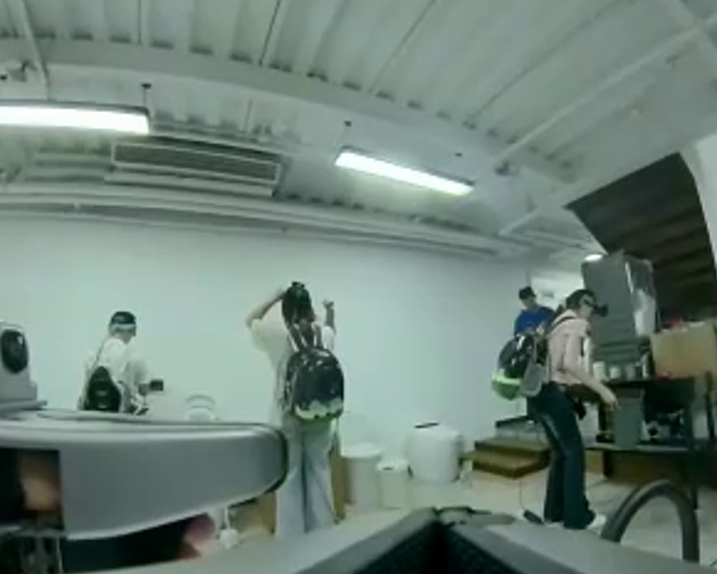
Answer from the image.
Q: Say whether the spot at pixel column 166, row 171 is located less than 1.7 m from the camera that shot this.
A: No.
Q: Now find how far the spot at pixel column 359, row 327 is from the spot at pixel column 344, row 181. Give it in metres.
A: ~1.432 m.
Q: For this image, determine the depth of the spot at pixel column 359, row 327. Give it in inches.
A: ~148.2 in.
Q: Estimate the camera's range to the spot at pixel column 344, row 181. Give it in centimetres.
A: ~354.8 cm.
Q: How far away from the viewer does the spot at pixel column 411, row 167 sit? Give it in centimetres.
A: ~272.2 cm.
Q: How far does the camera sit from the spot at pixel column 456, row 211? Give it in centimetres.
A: ~409.8 cm.
